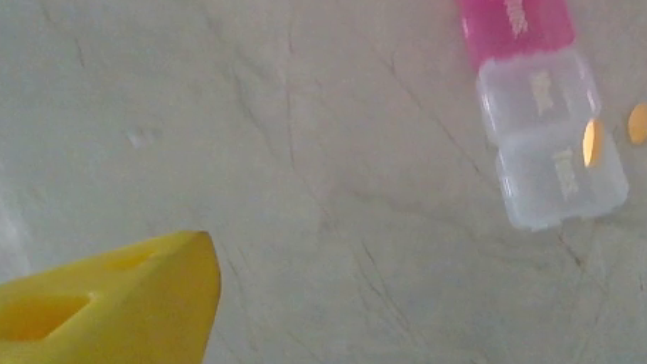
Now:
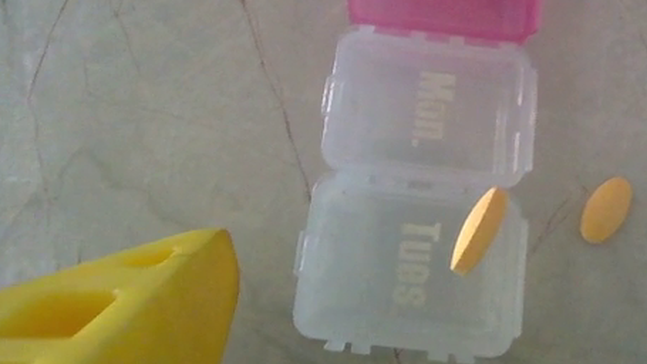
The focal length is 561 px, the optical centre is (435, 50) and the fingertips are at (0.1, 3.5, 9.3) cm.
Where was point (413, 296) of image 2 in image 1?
[571, 188]
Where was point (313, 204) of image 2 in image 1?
[500, 161]
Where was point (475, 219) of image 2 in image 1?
[590, 136]
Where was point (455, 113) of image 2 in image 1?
[554, 91]
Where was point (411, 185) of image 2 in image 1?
[547, 134]
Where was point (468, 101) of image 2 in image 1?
[558, 83]
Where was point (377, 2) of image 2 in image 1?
[490, 45]
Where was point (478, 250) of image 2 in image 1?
[597, 151]
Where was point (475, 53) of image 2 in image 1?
[551, 57]
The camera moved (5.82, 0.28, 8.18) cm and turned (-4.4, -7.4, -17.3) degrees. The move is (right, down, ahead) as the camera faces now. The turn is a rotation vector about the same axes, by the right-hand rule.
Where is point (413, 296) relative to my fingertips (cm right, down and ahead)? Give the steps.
In image 1: (571, 188)
Lens distortion: small
Without the rotation = (571, 188) rotated by (4.4, 7.4, 17.3) degrees = (604, 193)
Disparity in x = 604 - 413 = 191 px
Pixels from centre = 604 - 435 = 169 px
Depth = (focal length * move right - pixels from centre * move ahead) / disparity = (561 * 5.82 - 169 * 8.18) / 191 = (3265.02 - 1382.42) / 191 = 1882.6 / 191 = 9.9 cm
Right of the camera = (x - centre x) * depth / focal length = (413 - 435) * 9.9 / 561 = -0.4 cm
Down from the camera = (y - centre y) * depth / focal length = (296 - 50) * 9.9 / 561 = 4.3 cm
Offset = (right, down, depth) - fingertips = (-0.4, 4.3, 9.9) - (0.1, 3.5, 9.3) = (-0.5, 0.8, 0.6) cm
Between the fingers? maybe
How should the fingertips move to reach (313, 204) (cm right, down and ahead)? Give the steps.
In image 1: (500, 161)
Lens distortion: small
Without the rotation = (500, 161) rotated by (4.4, 7.4, 17.3) degrees = (542, 144)
Disparity in x = 542 - 313 = 229 px
Pixels from centre = 542 - 435 = 107 px
Depth = (focal length * move right - pixels from centre * move ahead) / disparity = (561 * 5.82 - 107 * 8.18) / 229 = (3265.02 - 875.26) / 229 = 2389.76 / 229 = 10.4 cm
Right of the camera = (x - centre x) * depth / focal length = (313 - 435) * 10.4 / 561 = -2.3 cm
Down from the camera = (y - centre y) * depth / focal length = (204 - 50) * 10.4 / 561 = 2.9 cm
Offset = (right, down, depth) - fingertips = (-2.3, 2.9, 10.4) - (0.1, 3.5, 9.3) = (-2.4, -0.6, 1.1) cm
Between the fingers? maybe
